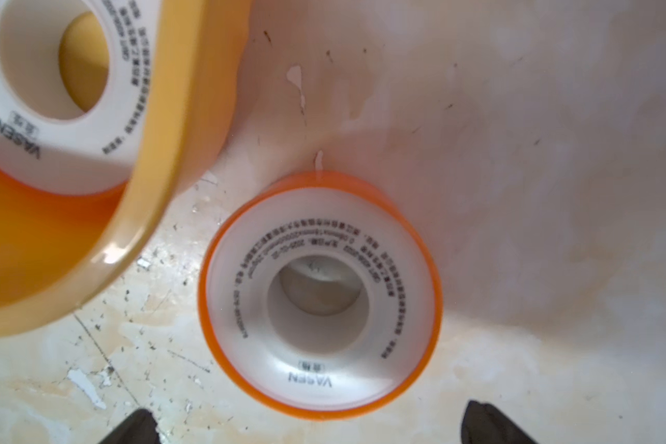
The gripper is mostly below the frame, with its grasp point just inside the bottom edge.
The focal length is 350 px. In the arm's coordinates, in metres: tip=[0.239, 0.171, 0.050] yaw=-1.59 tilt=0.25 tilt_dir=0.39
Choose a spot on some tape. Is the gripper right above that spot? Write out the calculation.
Tape: pixel (322, 287)
Where the gripper would land: (321, 391)
Error right in the picture ~ -0.002 m
Error up in the picture ~ 0.023 m
Picture right, in the arm's axes = (cos(yaw), sin(yaw)) = (cos(-1.59), sin(-1.59)) = (-0.019, -1.000)
Picture up, in the arm's axes = (-sin(yaw), cos(yaw)) = (1.000, -0.019)
Move = error right * picture right + error up * picture up = -0.002 * (-0.019, -1.000) + 0.023 * (1.000, -0.019) = (0.023, 0.002) m
Goal = tip + move = (0.239, 0.171) + (0.023, 0.002) = (0.262, 0.173) m
Length of the move = sqrt(0.023**2 + 0.002**2) = 0.023 m
Lined up (within 0.02 m)? 0.023 >= 0.02, so no
